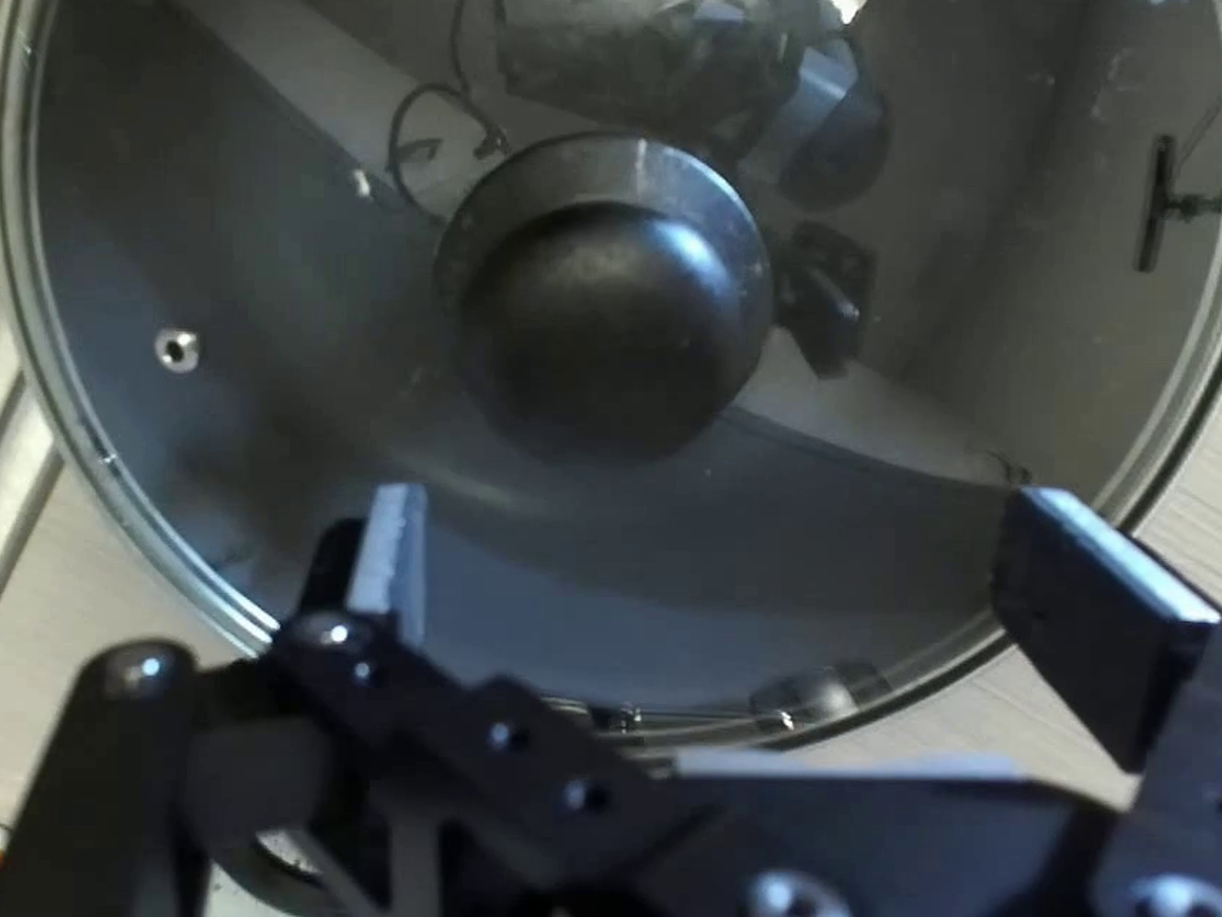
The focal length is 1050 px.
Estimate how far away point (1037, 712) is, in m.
0.363
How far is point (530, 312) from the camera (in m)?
0.152
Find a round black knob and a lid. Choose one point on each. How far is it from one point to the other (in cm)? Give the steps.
Round black knob: pixel (604, 279), depth: about 14.9 cm
Lid: pixel (687, 219), depth: about 15.2 cm
Gap in the image plane: about 1.5 cm
Depth gap = 15.2 - 14.9 = 0.3 cm
Straight-line distance = sqrt(gap in the image plane^2 + depth gap^2) = sqrt(1.5^2 + 0.3^2) = 1.5 cm
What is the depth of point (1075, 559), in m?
0.140
